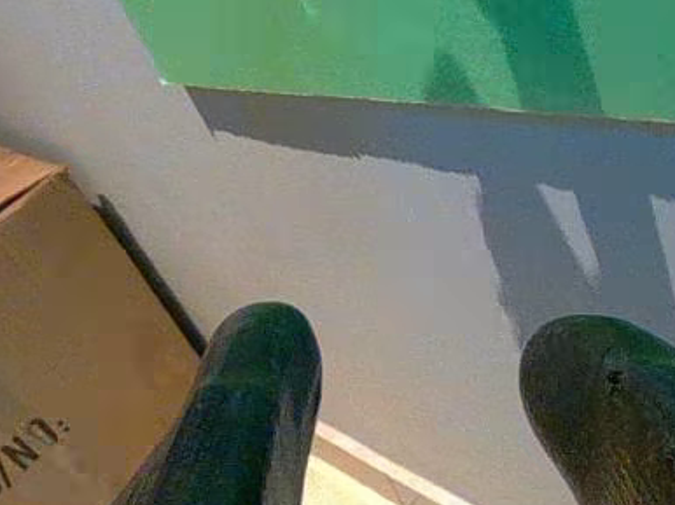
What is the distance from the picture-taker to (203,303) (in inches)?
35.94

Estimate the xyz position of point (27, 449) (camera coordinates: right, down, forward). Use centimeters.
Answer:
(-39.8, 25.4, 89.7)

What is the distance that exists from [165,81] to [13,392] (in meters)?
0.531

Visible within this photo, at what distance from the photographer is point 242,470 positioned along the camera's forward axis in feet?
0.207

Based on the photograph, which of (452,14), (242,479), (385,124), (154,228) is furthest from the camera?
(154,228)

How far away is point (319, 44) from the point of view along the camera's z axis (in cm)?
37.8

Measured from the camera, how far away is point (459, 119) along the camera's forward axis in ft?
1.152

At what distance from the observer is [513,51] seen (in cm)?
29.1

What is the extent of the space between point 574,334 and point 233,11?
369 mm

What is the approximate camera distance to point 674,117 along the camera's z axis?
25.6 cm

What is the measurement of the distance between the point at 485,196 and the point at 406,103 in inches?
2.56

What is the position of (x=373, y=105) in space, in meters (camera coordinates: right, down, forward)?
(0.019, -0.081, 0.393)

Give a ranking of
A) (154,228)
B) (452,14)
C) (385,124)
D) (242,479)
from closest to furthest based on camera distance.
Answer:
(242,479), (452,14), (385,124), (154,228)

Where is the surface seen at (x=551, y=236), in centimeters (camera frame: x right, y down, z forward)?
(11.2, -0.8, 36.4)

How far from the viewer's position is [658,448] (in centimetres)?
6.6

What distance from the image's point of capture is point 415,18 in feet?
1.047

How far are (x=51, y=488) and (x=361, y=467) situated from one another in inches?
16.26

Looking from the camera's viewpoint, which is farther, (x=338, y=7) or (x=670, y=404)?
(x=338, y=7)

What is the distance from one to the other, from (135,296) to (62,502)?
0.298m

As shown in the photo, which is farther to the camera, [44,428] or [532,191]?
[44,428]

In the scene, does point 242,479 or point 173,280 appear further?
point 173,280

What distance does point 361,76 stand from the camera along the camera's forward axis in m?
0.370

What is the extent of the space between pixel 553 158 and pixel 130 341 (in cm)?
74.9
